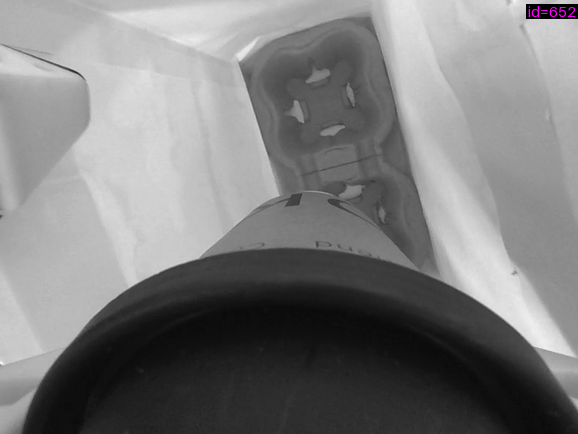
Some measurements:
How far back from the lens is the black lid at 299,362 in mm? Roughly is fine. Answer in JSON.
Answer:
{"value_mm": 50}
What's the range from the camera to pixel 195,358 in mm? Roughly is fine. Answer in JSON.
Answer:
{"value_mm": 53}
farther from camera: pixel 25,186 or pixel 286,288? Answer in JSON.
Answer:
{"value": "pixel 25,186"}
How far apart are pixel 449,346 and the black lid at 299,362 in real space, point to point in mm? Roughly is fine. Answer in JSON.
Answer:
{"value_mm": 23}
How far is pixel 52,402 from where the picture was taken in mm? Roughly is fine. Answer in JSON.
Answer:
{"value_mm": 63}
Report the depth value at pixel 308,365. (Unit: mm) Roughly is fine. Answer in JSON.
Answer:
{"value_mm": 49}
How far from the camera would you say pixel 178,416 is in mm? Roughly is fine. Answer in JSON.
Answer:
{"value_mm": 48}
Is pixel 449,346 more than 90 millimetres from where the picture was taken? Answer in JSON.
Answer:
{"value": false}
